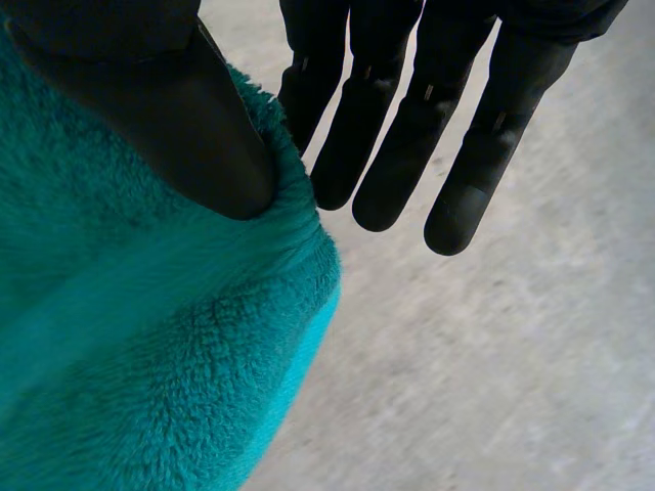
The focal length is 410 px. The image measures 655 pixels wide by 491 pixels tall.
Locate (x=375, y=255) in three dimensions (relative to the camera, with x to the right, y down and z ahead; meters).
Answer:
(0.082, 0.021, 0.649)

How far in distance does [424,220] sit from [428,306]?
145 mm

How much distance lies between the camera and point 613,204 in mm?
835

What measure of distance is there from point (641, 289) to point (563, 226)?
0.259m

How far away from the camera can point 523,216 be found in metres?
0.755

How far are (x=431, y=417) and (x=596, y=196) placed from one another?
562 mm

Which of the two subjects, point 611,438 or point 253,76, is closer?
point 253,76

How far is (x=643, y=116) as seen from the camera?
34.33 inches

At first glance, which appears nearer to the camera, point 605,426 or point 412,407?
point 412,407

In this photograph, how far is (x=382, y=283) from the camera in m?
0.652

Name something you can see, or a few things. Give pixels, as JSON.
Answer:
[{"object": "towel", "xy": [133, 368]}]

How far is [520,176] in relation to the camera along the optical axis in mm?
756

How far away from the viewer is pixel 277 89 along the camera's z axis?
60.6 centimetres

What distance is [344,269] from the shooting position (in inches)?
24.84

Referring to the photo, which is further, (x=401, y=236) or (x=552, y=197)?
(x=552, y=197)

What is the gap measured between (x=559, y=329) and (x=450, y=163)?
1.289ft

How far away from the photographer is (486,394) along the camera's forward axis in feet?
2.336

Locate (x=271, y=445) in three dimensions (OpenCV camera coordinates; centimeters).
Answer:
(-7.6, 29.5, 58.1)
